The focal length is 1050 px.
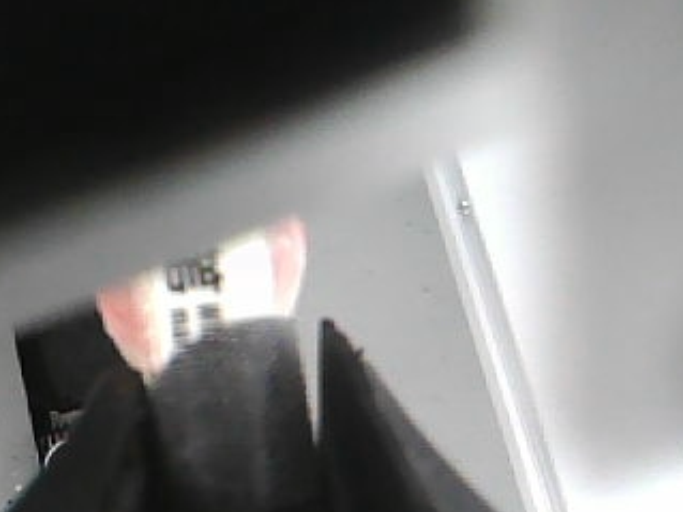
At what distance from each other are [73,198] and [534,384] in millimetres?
196

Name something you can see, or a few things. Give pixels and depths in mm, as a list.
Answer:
- cap (232, 474): 94 mm

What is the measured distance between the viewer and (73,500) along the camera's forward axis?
85 millimetres

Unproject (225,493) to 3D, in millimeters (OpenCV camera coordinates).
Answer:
(-10, 20, 92)

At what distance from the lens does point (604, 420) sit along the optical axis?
33.9 centimetres

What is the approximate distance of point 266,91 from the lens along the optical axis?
0.227 metres

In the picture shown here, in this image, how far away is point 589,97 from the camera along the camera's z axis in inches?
12.68

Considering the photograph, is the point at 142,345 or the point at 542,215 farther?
the point at 542,215

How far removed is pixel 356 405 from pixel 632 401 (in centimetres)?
24.5

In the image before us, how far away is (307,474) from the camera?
93 millimetres

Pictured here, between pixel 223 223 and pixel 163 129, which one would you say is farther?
pixel 163 129

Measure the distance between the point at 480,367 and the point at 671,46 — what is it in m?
0.135

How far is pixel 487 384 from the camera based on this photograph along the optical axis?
1.235ft

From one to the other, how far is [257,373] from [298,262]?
0.57 inches

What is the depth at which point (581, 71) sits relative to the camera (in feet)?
1.058

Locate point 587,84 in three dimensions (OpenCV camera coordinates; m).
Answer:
(0.073, -0.051, 0.321)

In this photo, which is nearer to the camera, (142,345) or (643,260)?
(142,345)

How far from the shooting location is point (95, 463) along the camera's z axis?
9.1cm
